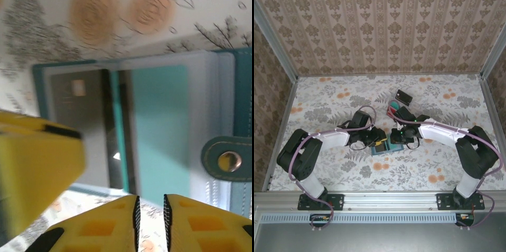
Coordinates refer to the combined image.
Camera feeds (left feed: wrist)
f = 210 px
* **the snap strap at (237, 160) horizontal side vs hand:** right
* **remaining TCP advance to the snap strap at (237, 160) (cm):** 0.5
